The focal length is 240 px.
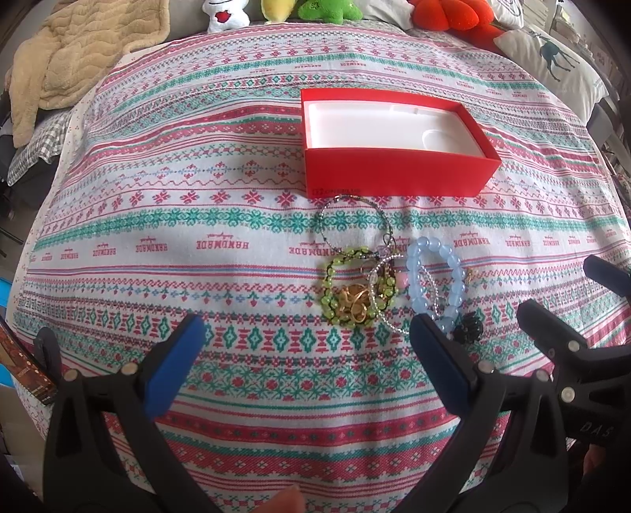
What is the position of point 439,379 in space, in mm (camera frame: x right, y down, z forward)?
(52, 50, 73)

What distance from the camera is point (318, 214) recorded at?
200mm

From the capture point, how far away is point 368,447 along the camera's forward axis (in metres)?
0.113

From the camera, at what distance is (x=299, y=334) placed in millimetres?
157

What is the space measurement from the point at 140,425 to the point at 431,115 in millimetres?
302

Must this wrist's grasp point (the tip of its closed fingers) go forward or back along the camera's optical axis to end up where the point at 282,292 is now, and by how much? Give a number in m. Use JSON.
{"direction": "forward", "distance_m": 0.037}

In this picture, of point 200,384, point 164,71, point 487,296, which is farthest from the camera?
point 164,71

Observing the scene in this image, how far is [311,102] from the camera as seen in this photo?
0.673 ft

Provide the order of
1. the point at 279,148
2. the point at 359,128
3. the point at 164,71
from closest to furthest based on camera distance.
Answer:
1. the point at 359,128
2. the point at 279,148
3. the point at 164,71

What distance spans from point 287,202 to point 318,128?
0.072 metres

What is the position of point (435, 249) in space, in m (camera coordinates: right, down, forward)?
(0.110, 0.001, 0.183)

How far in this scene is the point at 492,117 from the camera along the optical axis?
0.884 feet

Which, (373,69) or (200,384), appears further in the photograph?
(373,69)

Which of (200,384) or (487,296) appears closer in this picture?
(200,384)

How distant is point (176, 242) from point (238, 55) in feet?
1.178

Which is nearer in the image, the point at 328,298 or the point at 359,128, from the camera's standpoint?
the point at 328,298

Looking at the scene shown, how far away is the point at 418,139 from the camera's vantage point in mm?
192

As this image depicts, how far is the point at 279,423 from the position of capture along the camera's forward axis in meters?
0.122

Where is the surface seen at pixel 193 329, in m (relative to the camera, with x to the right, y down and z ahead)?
(-0.049, 0.036, 0.094)

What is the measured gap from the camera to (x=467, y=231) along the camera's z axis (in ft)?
0.611

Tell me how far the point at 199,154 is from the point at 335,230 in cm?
15.7

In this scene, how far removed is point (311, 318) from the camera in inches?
6.36

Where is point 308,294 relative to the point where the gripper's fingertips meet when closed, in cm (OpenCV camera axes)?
(0.2, -0.2, 3.9)

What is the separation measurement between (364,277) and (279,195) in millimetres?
100

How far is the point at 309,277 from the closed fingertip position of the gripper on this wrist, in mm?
48

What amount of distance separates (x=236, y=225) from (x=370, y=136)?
138 millimetres

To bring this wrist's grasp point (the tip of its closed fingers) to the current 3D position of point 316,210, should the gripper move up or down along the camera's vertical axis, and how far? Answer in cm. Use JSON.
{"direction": "up", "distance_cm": 6.7}
